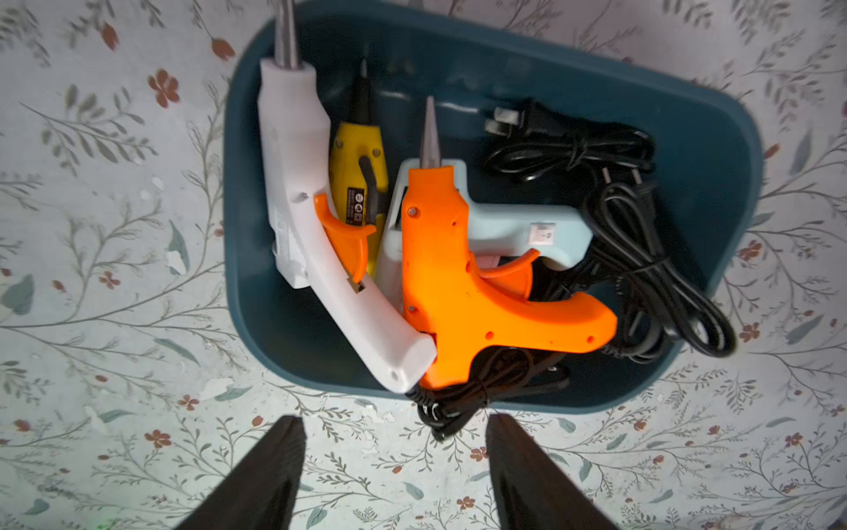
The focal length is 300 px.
How far away from the fingertips is the nozzle at (286, 54)?

roughly 130mm

Does the extended centerline of the gripper come within 30mm of the pale blue glue gun?

no

Depth estimate for the pale blue glue gun, please.

roughly 155mm

Along the approach vector, what's the offset from the TCP to the teal storage box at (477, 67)?

roughly 92mm

The teal storage box: left or right of the hand?

right

